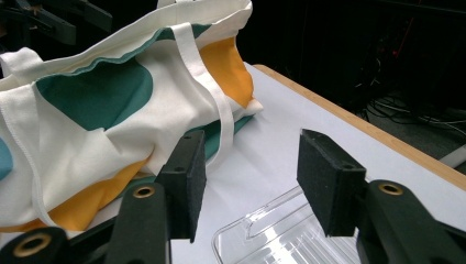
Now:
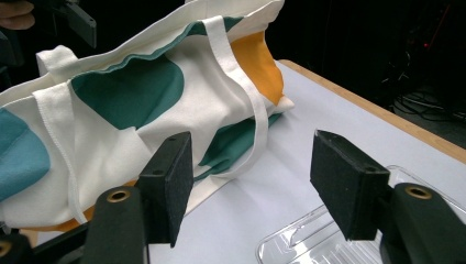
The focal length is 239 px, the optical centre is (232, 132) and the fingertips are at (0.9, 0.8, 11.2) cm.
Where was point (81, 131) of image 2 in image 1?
[47, 132]
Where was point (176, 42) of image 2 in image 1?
[145, 46]
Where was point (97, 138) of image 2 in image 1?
[64, 138]
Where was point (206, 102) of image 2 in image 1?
[174, 105]
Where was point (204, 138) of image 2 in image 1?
[172, 139]
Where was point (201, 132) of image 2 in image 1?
[169, 133]
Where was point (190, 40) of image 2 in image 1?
[161, 44]
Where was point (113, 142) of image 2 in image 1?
[81, 143]
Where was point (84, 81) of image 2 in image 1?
[50, 83]
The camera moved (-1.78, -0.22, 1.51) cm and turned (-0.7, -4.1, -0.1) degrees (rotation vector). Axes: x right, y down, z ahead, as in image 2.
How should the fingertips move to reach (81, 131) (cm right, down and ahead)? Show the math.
In image 1: (47, 132)
Lens distortion: small
Corrected for the turn = (47, 132) rotated by (0.7, 4.1, 0.1) degrees = (73, 129)
Parallax in x = 73 − 81 = -8 px, too small to triangulate
Depth ≈ 21.5 cm
Right of the camera = (x − centre x) × depth / focal length = (81 − 232) × 21.5 / 239 = -13.6 cm
Down from the camera = (y − centre y) × depth / focal length = (131 − 132) × 21.5 / 239 = -0.1 cm
Offset = (right, down, depth) − fingertips = (-13.6, -0.1, 21.5) − (0.9, 0.8, 11.2) = (-14.5, -0.9, 10.3) cm
Between the fingers? no
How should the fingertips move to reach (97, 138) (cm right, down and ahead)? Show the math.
In image 1: (64, 138)
Lens distortion: small
Corrected for the turn = (64, 138) rotated by (0.7, 4.1, 0.1) degrees = (88, 135)
Parallax in x = 88 − 97 = -9 px, too small to triangulate
Depth ≈ 23.0 cm
Right of the camera = (x − centre x) × depth / focal length = (97 − 232) × 23.0 / 239 = -13.0 cm
Down from the camera = (y − centre y) × depth / focal length = (138 − 132) × 23.0 / 239 = 0.6 cm
Offset = (right, down, depth) − fingertips = (-13.0, 0.6, 23.0) − (0.9, 0.8, 11.2) = (-13.9, -0.2, 11.8) cm
Between the fingers? no
